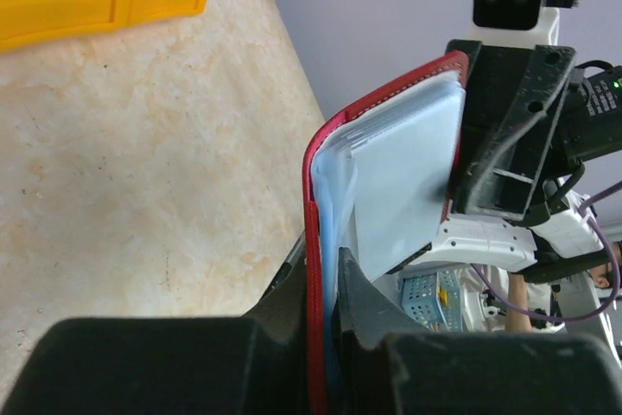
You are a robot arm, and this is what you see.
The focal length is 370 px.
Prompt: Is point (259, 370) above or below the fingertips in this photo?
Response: below

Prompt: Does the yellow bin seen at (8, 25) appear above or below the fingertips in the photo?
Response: above

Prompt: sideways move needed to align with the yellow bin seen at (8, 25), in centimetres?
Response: left: 17.7

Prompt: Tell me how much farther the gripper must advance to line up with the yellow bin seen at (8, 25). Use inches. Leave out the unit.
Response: 5.0

